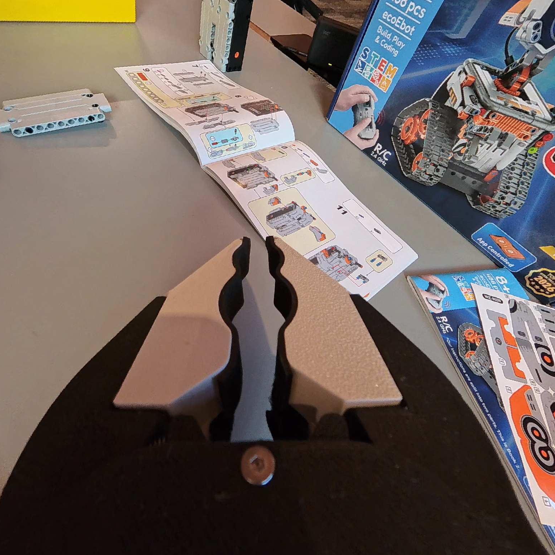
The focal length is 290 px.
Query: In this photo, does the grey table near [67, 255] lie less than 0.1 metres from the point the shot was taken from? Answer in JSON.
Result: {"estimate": false}
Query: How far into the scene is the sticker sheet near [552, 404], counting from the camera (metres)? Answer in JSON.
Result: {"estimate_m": 0.236}
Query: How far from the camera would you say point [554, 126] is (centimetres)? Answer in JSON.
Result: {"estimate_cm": 22.9}
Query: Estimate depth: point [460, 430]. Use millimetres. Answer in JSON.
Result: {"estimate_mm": 63}
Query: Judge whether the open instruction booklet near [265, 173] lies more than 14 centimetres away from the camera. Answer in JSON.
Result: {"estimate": true}
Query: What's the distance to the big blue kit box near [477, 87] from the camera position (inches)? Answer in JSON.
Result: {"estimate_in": 9.8}
